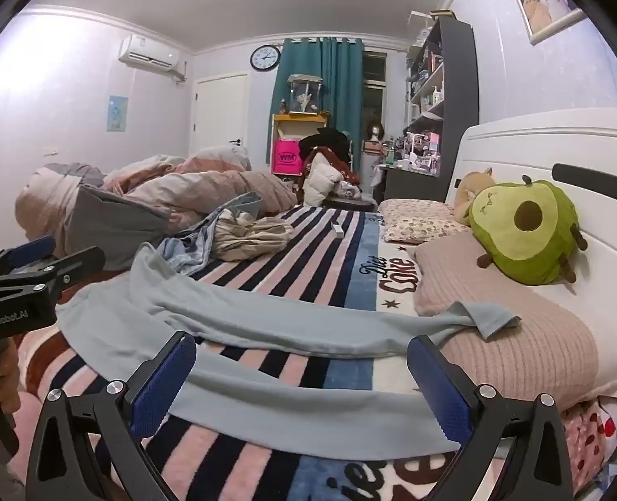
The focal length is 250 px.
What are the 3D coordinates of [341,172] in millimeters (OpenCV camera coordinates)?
(277, -660, 2052)

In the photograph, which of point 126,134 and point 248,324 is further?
point 126,134

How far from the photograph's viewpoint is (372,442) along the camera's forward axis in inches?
8.41

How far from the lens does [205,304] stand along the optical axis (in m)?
0.450

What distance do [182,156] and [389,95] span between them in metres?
2.902

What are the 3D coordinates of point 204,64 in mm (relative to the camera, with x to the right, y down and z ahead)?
(-1455, -2722, 2694)

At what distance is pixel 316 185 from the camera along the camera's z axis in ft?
6.656

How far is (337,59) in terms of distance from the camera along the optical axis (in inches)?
94.98

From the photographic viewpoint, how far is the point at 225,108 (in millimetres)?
2921

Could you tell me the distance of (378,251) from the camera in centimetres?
81.3

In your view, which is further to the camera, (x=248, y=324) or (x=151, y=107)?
(x=151, y=107)

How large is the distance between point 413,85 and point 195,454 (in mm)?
2904

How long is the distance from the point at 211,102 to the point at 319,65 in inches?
61.89

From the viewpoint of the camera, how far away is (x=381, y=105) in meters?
2.661

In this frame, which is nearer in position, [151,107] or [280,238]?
[280,238]

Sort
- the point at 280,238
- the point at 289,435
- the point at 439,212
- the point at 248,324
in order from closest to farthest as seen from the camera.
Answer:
the point at 289,435, the point at 248,324, the point at 280,238, the point at 439,212

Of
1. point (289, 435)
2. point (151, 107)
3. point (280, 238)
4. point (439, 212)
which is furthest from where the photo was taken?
point (151, 107)

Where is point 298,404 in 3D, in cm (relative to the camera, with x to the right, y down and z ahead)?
(-1.1, 17.7, 25.2)

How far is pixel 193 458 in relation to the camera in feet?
0.570

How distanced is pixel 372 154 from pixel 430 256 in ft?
8.297

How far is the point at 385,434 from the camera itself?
223 millimetres

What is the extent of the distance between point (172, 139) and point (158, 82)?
86.9cm

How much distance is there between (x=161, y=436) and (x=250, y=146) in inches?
131.11
